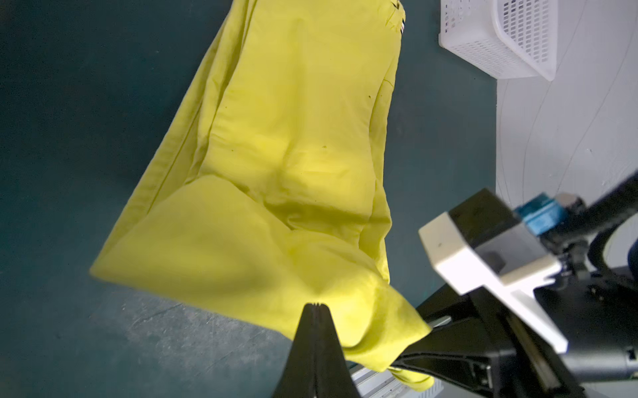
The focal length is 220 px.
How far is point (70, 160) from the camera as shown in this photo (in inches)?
6.50

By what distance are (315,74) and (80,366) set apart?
0.311m

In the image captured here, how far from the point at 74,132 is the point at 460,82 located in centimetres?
60.5

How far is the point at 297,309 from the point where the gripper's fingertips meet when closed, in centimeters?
3.2

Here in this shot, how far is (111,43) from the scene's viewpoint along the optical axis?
0.579ft

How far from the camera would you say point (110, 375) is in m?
0.178

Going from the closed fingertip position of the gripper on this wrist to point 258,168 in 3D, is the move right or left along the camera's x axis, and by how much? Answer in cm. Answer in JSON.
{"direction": "left", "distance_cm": 5.5}

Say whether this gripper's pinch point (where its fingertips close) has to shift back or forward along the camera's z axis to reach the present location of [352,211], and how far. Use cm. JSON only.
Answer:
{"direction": "forward", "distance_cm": 14.5}

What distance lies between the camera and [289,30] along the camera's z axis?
0.231m

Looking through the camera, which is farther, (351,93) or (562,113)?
(562,113)

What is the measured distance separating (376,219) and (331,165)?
7.9 cm

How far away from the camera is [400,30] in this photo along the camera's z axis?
32.0 centimetres

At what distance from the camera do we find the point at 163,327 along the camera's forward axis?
7.76 inches

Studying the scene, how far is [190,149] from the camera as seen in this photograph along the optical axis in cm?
18.8

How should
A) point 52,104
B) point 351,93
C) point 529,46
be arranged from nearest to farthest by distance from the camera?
point 52,104 < point 351,93 < point 529,46

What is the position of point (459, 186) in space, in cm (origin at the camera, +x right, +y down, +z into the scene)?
(30.6, -1.4, 47.7)

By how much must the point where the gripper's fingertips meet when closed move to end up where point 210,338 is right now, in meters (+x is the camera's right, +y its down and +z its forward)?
(-0.103, 0.082, 0.122)

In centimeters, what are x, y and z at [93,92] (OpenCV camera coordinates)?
(-17.1, -7.3, 17.1)

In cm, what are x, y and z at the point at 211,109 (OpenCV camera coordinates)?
(-9.1, -6.9, 19.4)

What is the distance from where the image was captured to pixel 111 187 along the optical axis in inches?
6.98

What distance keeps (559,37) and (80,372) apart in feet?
3.205

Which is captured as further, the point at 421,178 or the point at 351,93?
the point at 421,178

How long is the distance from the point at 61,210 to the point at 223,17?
0.681ft

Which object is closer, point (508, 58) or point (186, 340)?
point (186, 340)

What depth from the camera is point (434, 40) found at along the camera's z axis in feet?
1.373

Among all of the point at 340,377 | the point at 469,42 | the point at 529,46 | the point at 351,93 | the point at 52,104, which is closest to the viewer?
the point at 340,377

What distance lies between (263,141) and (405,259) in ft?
0.989
